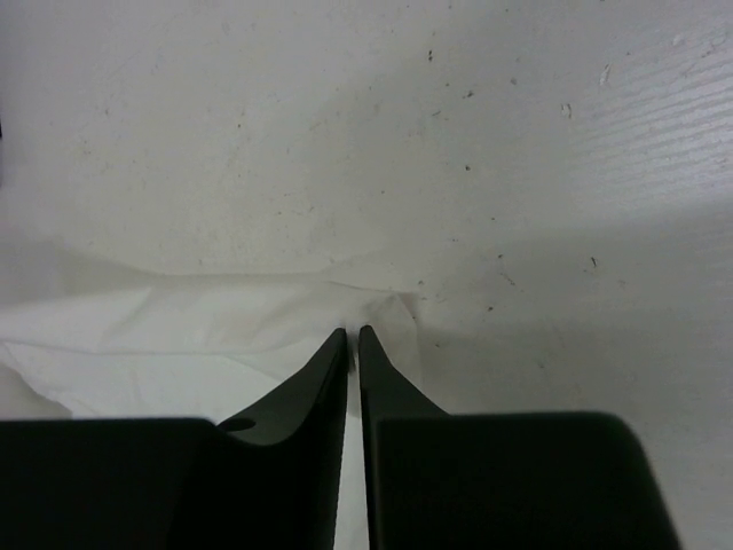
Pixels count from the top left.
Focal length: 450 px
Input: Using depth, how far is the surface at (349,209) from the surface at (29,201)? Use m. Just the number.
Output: 0.361
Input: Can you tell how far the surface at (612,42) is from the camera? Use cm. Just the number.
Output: 11.9
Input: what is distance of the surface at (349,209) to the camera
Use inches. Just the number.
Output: 7.0
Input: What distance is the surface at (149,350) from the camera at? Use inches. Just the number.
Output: 11.4
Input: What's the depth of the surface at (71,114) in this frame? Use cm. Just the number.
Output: 31.6
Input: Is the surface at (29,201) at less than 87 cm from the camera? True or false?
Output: True
